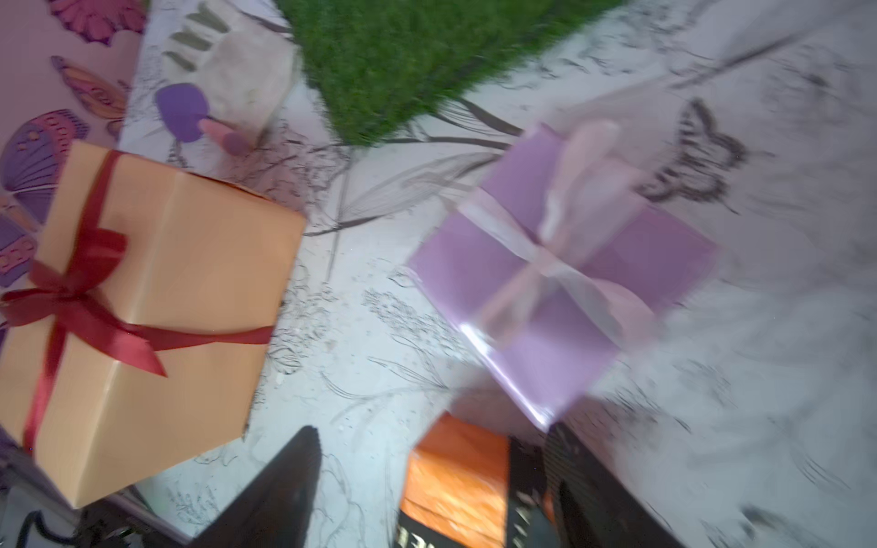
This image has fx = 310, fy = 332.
The gap from the gripper tips to the tied red ribbon bow at column 71, row 294 is around 30.3 cm.
